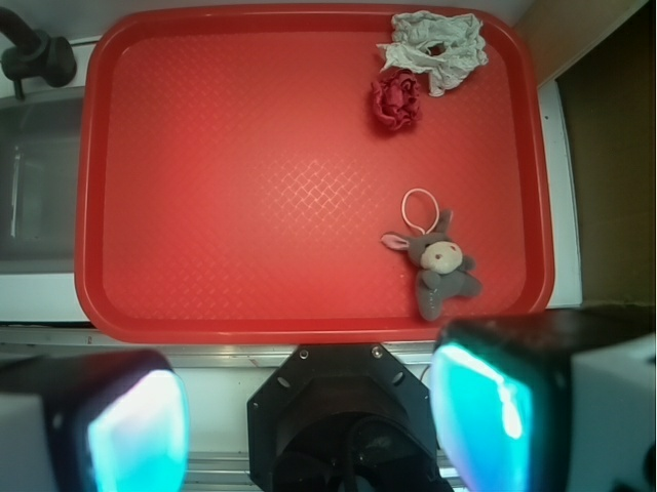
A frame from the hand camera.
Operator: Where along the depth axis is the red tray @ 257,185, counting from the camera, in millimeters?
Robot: It's about 295 mm away.
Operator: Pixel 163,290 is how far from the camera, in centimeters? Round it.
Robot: Estimated at 29 cm.
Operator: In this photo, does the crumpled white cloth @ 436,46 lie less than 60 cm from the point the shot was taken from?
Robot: yes
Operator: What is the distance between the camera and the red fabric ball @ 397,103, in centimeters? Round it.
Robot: 26 cm, roughly.
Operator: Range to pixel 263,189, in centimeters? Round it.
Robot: I'd say 29 cm.
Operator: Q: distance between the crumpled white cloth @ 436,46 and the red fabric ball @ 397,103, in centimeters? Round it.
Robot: Just about 8 cm.
